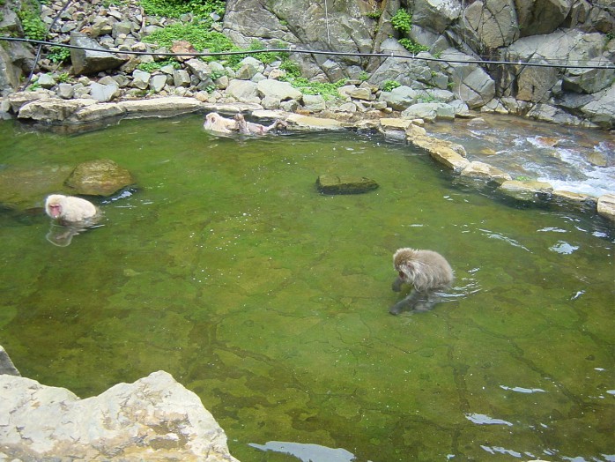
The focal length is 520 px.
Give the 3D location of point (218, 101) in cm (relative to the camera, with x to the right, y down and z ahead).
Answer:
(-196, -285, 1153)

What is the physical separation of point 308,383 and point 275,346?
0.50 metres

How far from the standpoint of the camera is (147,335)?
4.32 m

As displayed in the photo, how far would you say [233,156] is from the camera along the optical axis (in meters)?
8.48

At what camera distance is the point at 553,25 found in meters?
13.0

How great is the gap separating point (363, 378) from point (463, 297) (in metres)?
1.49

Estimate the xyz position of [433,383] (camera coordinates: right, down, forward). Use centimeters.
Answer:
(95, 114, 391)

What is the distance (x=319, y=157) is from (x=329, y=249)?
3148mm

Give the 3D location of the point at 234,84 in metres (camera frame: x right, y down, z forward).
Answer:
(-1.67, -3.38, 12.02)

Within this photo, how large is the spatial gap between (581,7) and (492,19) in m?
2.11

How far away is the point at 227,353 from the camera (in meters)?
4.14

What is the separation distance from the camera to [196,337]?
430cm

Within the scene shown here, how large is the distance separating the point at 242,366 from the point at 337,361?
2.44 feet

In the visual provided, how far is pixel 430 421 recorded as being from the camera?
355 centimetres

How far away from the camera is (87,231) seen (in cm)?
600

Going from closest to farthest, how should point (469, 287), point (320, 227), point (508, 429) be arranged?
point (508, 429)
point (469, 287)
point (320, 227)

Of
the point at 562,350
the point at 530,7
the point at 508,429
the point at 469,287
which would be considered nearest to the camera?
the point at 508,429

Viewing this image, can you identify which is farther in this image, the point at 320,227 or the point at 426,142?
the point at 426,142

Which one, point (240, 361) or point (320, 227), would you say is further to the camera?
point (320, 227)

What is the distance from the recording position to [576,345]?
4.32m

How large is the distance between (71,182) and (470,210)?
5.34 m

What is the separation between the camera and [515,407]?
3.68 m

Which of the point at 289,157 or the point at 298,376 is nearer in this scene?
the point at 298,376
